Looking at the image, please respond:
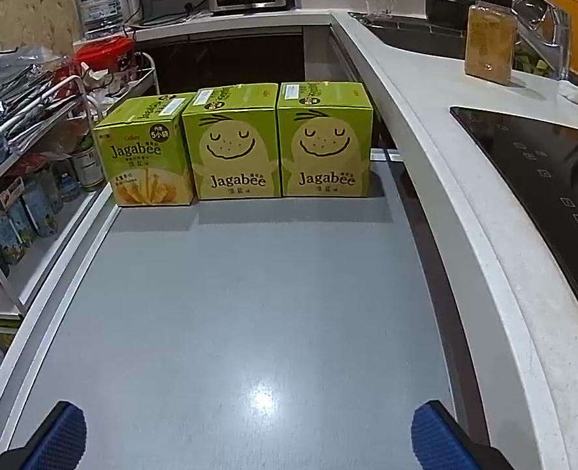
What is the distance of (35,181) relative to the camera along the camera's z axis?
0.780m

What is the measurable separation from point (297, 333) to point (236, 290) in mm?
76

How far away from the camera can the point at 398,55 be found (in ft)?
2.022

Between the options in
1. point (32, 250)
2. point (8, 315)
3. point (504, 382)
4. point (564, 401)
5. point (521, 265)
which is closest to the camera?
point (564, 401)

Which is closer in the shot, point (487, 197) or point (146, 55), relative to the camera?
point (487, 197)

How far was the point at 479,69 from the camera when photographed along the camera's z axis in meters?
0.528

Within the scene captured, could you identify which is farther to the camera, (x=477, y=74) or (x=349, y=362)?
(x=477, y=74)

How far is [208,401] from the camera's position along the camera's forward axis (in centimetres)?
27.2

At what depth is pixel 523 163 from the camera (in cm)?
29.5

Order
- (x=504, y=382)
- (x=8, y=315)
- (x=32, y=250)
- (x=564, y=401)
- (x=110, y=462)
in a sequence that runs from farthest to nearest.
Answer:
(x=32, y=250), (x=8, y=315), (x=110, y=462), (x=504, y=382), (x=564, y=401)

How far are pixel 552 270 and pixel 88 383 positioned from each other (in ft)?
1.135

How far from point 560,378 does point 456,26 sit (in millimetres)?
1193

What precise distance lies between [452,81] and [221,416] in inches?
19.79

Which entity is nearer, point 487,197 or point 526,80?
point 487,197

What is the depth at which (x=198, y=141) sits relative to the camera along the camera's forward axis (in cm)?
43.6

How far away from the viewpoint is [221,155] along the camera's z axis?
44.7cm

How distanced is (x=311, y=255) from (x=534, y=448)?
29.1 centimetres

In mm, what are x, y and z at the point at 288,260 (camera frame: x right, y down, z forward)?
(-1, 25, 392)

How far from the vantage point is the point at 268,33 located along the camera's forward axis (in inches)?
49.81

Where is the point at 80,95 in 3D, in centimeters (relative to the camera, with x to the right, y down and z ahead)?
(-49.3, -35.8, 84.7)

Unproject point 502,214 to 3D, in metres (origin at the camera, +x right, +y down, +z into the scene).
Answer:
(0.143, -0.018, 0.243)

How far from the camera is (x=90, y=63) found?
1.015m

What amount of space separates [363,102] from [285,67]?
41.73 inches
